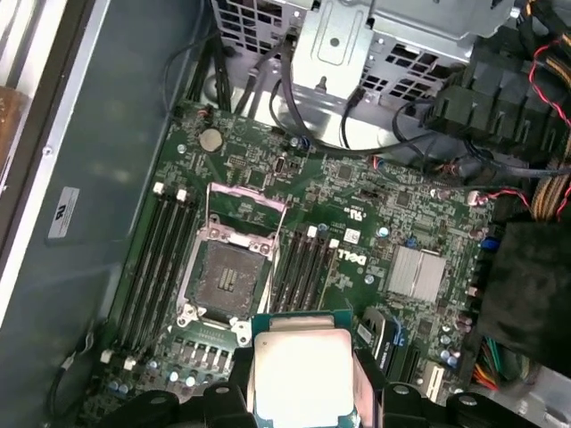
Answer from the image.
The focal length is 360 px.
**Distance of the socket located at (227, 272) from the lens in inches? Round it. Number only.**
12

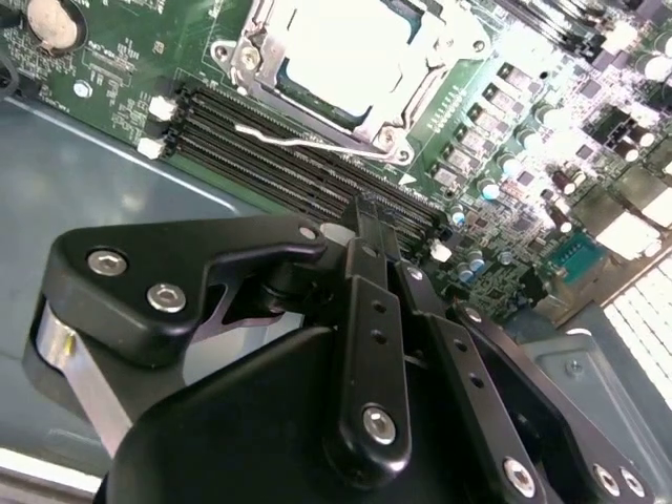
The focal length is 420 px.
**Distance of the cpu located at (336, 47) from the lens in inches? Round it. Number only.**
7

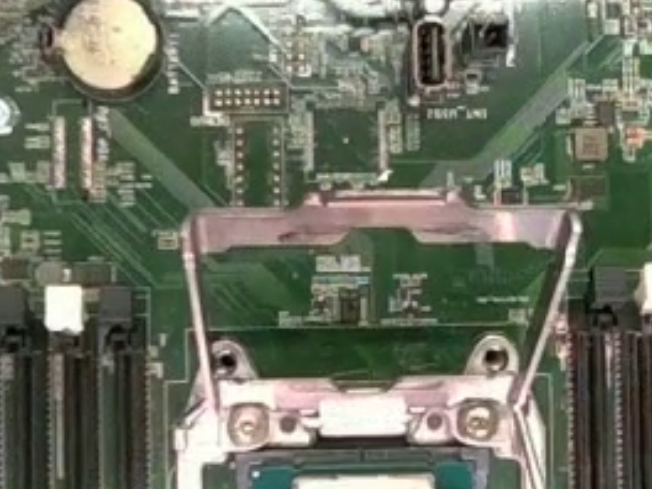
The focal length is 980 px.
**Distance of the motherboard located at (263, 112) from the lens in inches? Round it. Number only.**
8

